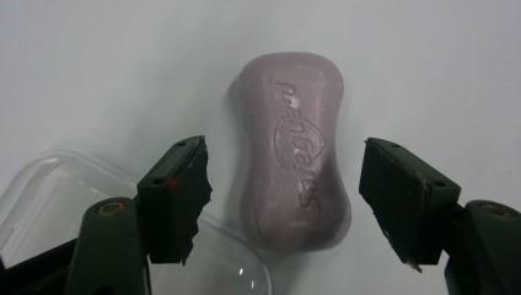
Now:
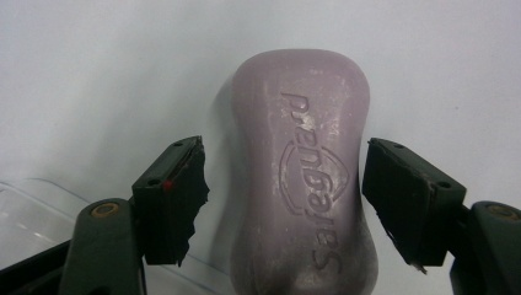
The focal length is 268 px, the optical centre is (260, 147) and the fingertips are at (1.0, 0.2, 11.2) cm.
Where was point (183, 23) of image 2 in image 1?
[201, 34]
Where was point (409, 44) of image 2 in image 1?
[379, 49]
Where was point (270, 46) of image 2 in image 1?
[269, 50]
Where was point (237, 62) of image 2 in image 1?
[244, 62]
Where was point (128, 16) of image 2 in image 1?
[159, 29]
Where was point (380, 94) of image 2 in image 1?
[354, 83]
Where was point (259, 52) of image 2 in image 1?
[260, 54]
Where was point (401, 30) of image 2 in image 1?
[372, 38]
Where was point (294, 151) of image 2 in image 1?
[285, 123]
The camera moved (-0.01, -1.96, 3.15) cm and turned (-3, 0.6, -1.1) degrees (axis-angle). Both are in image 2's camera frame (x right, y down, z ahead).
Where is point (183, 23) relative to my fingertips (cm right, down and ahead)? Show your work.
Same point in image 1: (201, 34)
Lens distortion: small
Without the rotation = (201, 34) rotated by (3, -0.6, 1.1) degrees = (199, 16)
Shift in x = 199 − 183 = 16 px
Pixels from centre = 199 − 260 = -61 px
Depth = (focal length × move right − pixels from centre × move ahead) ÷ shift = (268 × (-0.01) − (-61) × 3.15) ÷ 16 = (-2.68 − (-192.15)) ÷ 16 = 189.47 ÷ 16 = 11.8 cm
Right of the camera = (x − centre x) × depth ÷ focal length = (183 − 260) × 11.8 ÷ 268 = -3.4 cm
Down from the camera = (y − centre y) × depth ÷ focal length = (23 − 147) × 11.8 ÷ 268 = -5.5 cm
From the fingertips = (right, down, depth) − fingertips = (-3.4, -5.5, 11.8) − (1.0, 0.2, 11.2) = (-4.4, -5.7, 0.6) cm
Would the fingertips close on that exact spot? no
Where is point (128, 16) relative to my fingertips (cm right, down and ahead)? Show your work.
Same point in image 1: (159, 29)
Lens distortion: small
Without the rotation = (159, 29) rotated by (3, -0.6, 1.1) degrees = (156, 9)
Shift in x = 156 − 128 = 28 px
Pixels from centre = 156 − 260 = -104 px
Depth = (focal length × move right − pixels from centre × move ahead) ÷ shift = (268 × (-0.01) − (-104) × 3.15) ÷ 28 = (-2.68 − (-327.6)) ÷ 28 = 324.92 ÷ 28 = 11.6 cm
Right of the camera = (x − centre x) × depth ÷ focal length = (128 − 260) × 11.6 ÷ 268 = -5.7 cm
Down from the camera = (y − centre y) × depth ÷ focal length = (16 − 147) × 11.6 ÷ 268 = -5.7 cm
From the fingertips = (right, down, depth) − fingertips = (-5.7, -5.7, 11.6) − (1.0, 0.2, 11.2) = (-6.7, -5.9, 0.4) cm
Would the fingertips close on that exact spot? no
